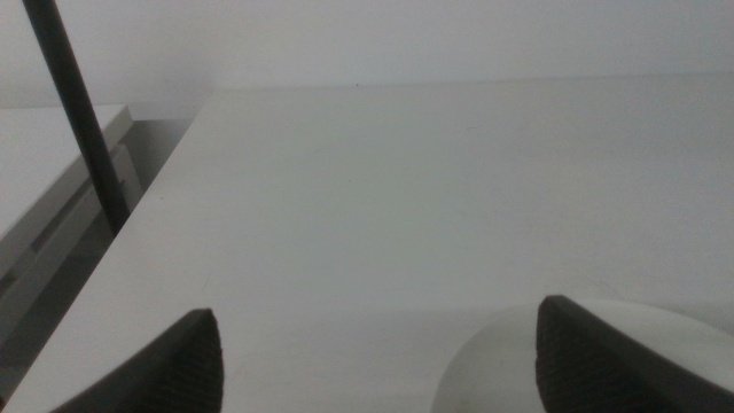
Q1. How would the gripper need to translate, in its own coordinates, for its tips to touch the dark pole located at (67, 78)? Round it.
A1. 22 cm to the left / 2 cm up / 28 cm forward

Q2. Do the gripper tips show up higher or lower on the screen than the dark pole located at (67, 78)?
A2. lower

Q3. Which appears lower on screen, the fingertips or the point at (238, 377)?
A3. the point at (238, 377)

